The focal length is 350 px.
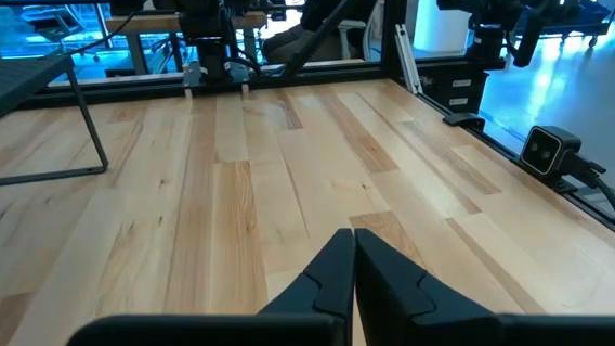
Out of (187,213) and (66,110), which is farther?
(66,110)

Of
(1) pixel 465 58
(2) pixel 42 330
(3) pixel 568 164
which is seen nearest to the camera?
(2) pixel 42 330

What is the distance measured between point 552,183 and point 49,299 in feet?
1.655

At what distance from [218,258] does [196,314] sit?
0.194 ft

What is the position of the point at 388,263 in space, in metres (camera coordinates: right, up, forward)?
(0.019, -0.021, 0.079)

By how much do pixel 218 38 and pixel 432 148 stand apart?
454 millimetres

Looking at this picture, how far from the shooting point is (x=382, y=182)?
1.364ft

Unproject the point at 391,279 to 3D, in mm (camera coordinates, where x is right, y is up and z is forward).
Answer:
(17, -22, 71)

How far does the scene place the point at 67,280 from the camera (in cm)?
30.1

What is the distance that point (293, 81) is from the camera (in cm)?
75.8

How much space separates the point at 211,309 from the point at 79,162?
0.346 meters

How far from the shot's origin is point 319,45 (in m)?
0.725

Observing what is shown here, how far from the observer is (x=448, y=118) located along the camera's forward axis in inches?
22.01

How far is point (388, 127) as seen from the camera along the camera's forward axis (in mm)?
555

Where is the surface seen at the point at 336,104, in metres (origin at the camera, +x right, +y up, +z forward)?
(0.054, 0.125, 0.651)

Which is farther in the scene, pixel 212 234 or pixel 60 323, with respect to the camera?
pixel 212 234

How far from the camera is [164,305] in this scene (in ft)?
0.898

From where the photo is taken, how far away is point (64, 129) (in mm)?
593

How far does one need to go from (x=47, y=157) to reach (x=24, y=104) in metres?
0.269

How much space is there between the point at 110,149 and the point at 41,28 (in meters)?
4.320

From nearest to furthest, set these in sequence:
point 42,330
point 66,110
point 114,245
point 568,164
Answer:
point 42,330, point 114,245, point 568,164, point 66,110

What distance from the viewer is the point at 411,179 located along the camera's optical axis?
42.0 centimetres

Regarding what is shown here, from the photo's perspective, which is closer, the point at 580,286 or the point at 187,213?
the point at 580,286
